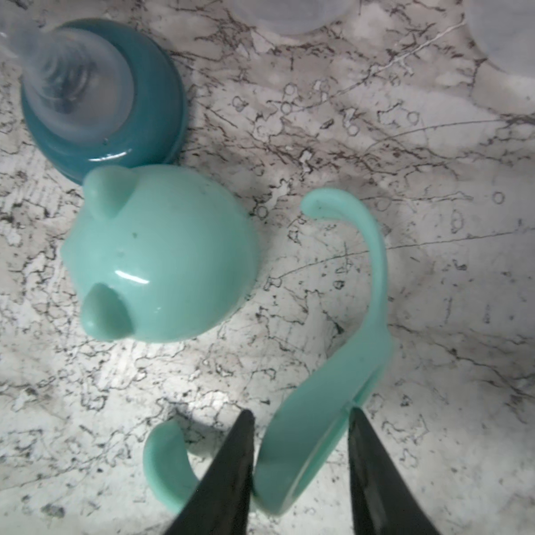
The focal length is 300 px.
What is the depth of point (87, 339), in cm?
14.2
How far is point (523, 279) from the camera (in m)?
0.144
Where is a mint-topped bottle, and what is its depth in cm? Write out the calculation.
Position in the image: (103, 92)
Edge pixels: (23, 111), (164, 53)
Apparent span = √((164 - 23)² + (111 - 53)²) = 152 px
Physical span ≈ 6.1 cm
Depth = focal length × physical span / apparent span = 300 × 6.1 / 152 = 12.0 cm
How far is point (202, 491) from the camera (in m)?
0.066
